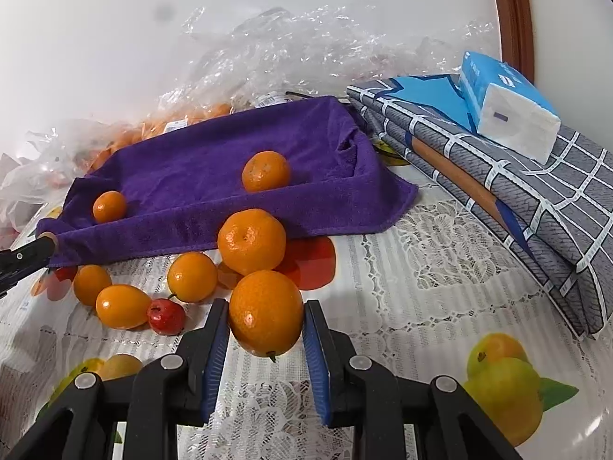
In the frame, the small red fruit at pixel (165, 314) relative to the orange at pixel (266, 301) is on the left.
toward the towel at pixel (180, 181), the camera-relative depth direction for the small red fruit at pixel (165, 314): farther
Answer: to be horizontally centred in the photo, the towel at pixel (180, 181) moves right.
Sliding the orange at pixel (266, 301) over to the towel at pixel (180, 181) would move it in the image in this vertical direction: up.
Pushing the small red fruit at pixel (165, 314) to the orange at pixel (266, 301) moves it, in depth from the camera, closer
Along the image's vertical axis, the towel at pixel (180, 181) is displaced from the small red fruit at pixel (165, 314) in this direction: up.
